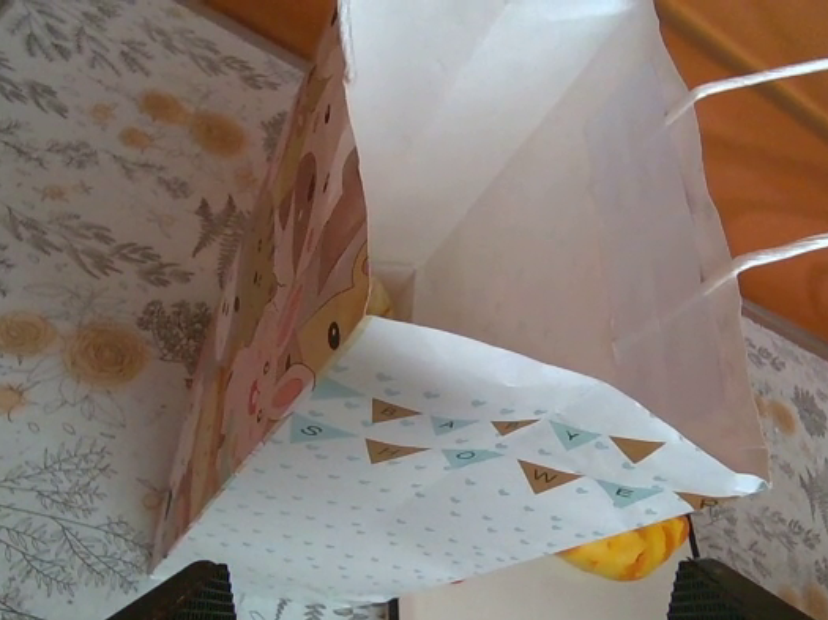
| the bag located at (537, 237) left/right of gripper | Right. |
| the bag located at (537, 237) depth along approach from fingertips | 217 mm. |
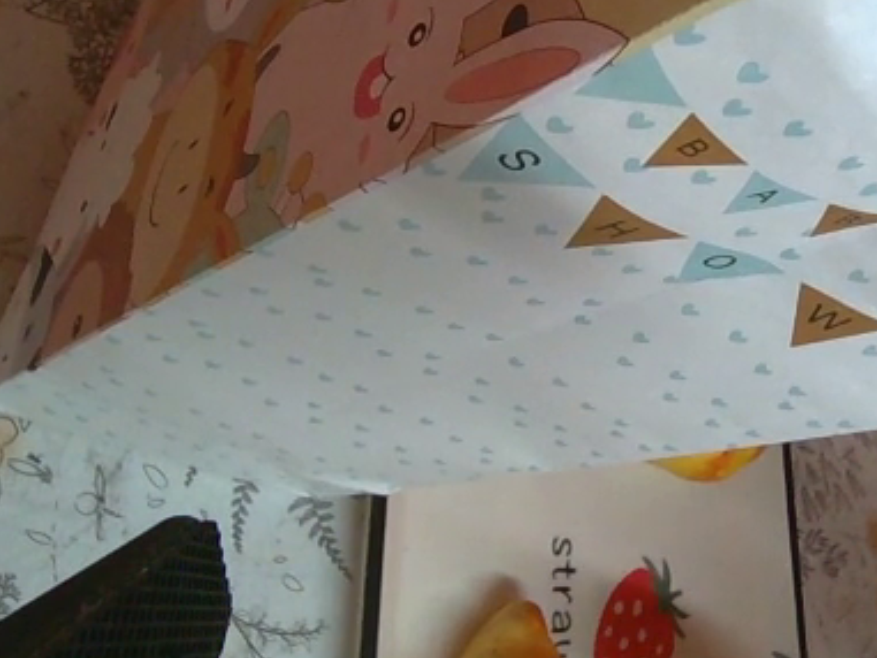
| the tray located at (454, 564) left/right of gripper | Left. |
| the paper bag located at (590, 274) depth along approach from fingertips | 55 mm. |
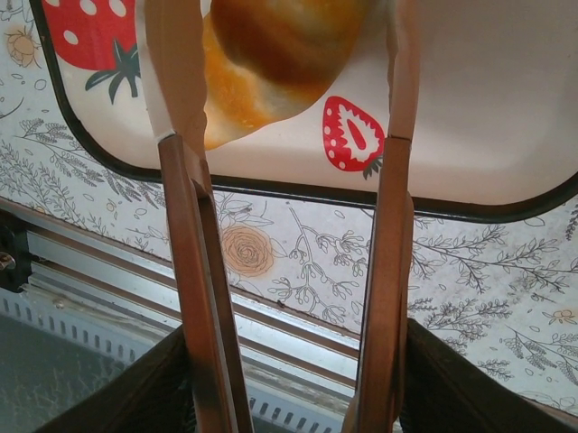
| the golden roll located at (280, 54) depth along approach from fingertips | 78 mm. |
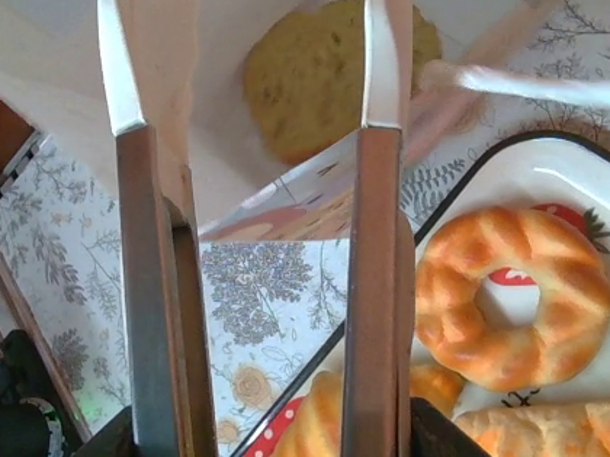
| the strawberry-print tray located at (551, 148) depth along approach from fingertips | 247 mm. |
